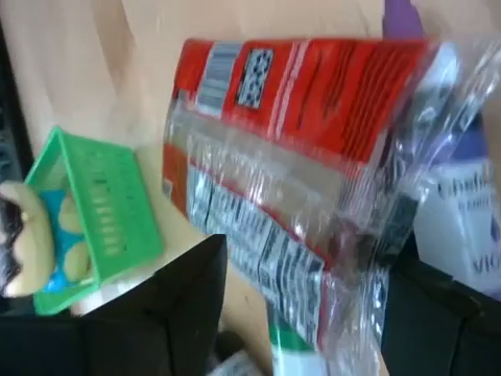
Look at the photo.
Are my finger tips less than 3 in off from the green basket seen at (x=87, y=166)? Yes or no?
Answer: no
